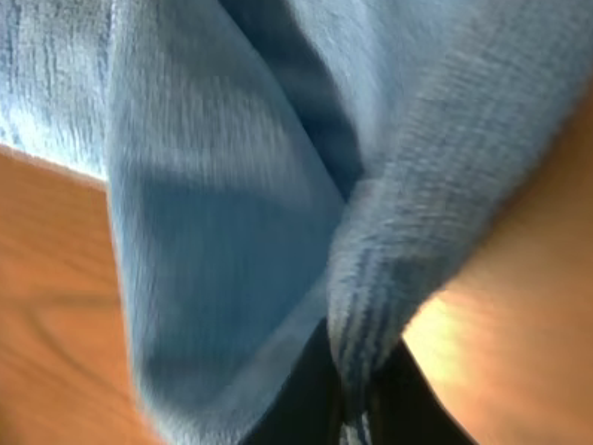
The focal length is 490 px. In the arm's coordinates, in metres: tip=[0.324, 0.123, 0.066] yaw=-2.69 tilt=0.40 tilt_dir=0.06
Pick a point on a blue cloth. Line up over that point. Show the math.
Blue cloth: pixel (306, 70)
Where the gripper would land: (425, 227)
Offset right in the image: about -0.045 m
Offset up in the image: about 0.049 m
Image right, in the arm's axes = (cos(yaw), sin(yaw)) = (cos(-2.69), sin(-2.69)) = (-0.900, -0.436)
Image up, in the arm's axes = (-sin(yaw), cos(yaw)) = (0.436, -0.900)
Move = offset right * image right + offset up * image up = -0.045 * (-0.900, -0.436) + 0.049 * (0.436, -0.900) = (0.062, -0.024) m
Target = tip + move = (0.324, 0.123) + (0.062, -0.024) = (0.386, 0.099) m
Distance to move = sqrt(0.062^2 + (-0.024)^2) = 0.066 m
Already lined up (within 0.02 m)? 0.066 >= 0.02, so no
